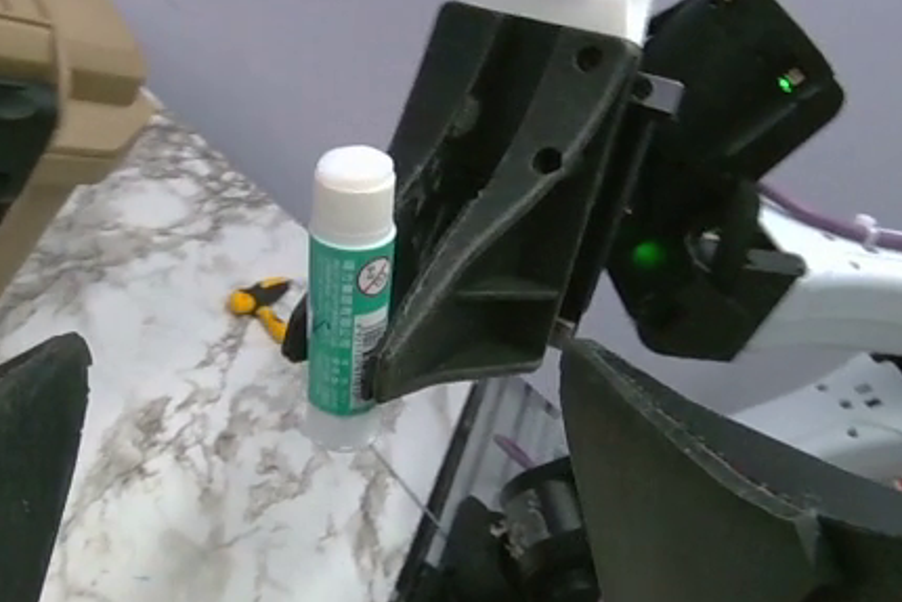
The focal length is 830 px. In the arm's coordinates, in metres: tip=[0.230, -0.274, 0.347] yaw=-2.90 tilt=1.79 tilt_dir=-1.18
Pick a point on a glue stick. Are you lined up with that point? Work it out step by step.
Glue stick: at (355, 175)
Spot straight below the gripper: below the picture
Error right in the picture ≈ -0.004 m
Error up in the picture ≈ 0.039 m
Picture right, in the arm's axes = (cos(yaw), sin(yaw)) = (cos(-2.90), sin(-2.90)) = (-0.971, -0.239)
Picture up, in the arm's axes = (-sin(yaw), cos(yaw)) = (0.239, -0.971)
Move = error right · picture right + error up · picture up = -0.004 · (-0.971, -0.239) + 0.039 · (0.239, -0.971) = (0.013, -0.037) m
Target = tip + move = (0.230, -0.274) + (0.013, -0.037) = (0.243, -0.311) m
Distance to move = √(0.013² + (-0.037)²) = 0.039 m
Lined up (within 0.02 m)? 0.039 ≥ 0.02, so no
